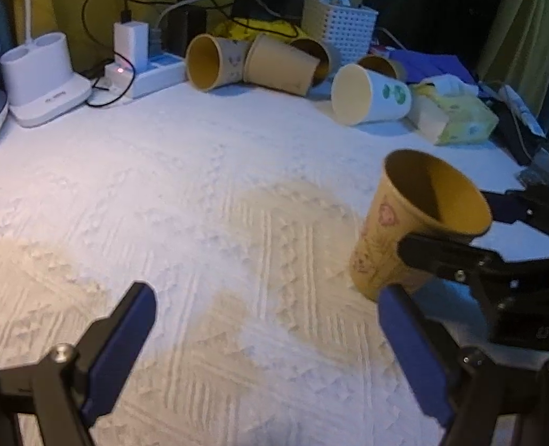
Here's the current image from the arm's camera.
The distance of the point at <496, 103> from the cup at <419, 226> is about 19.9 inches.
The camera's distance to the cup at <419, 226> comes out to 5.9 inches.
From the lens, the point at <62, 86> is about 12.3 inches away.
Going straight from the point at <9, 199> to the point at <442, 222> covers 13.0 inches.
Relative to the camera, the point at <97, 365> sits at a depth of 2.8 inches.
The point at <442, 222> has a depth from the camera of 7.7 inches.
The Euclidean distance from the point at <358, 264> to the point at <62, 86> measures 15.1 inches.
